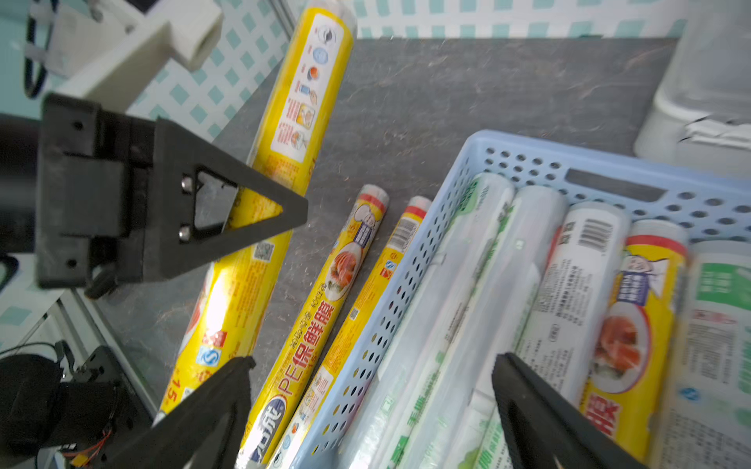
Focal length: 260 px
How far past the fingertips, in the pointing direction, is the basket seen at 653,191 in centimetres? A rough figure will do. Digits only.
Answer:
15
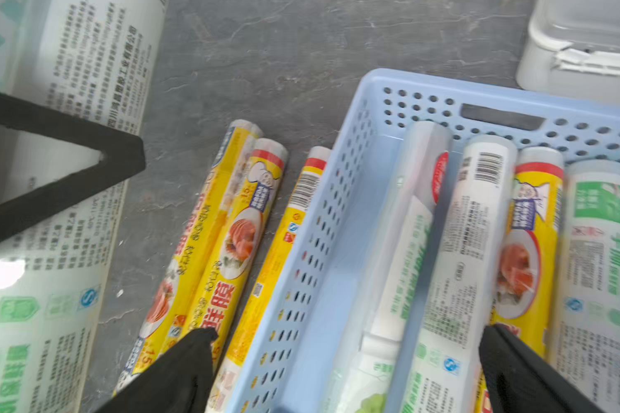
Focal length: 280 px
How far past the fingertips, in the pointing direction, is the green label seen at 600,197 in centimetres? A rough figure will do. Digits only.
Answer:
14
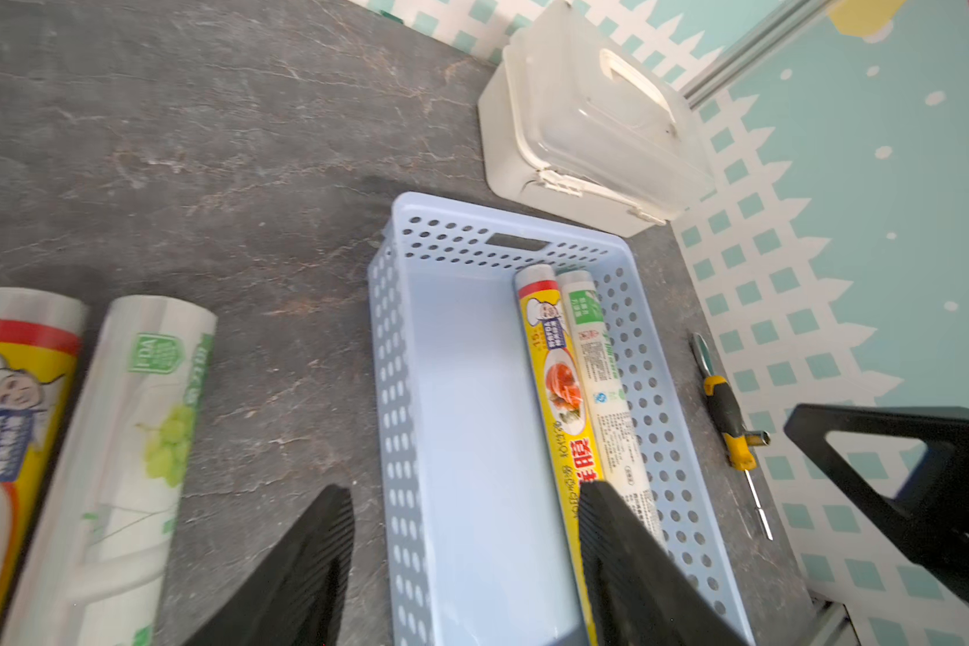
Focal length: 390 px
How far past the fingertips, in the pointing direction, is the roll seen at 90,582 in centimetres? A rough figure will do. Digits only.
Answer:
3
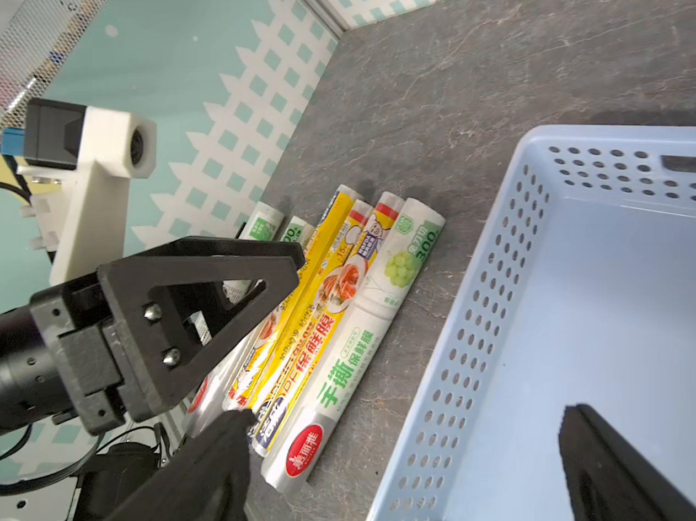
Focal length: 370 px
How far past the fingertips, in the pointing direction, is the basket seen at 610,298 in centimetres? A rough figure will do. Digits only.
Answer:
17
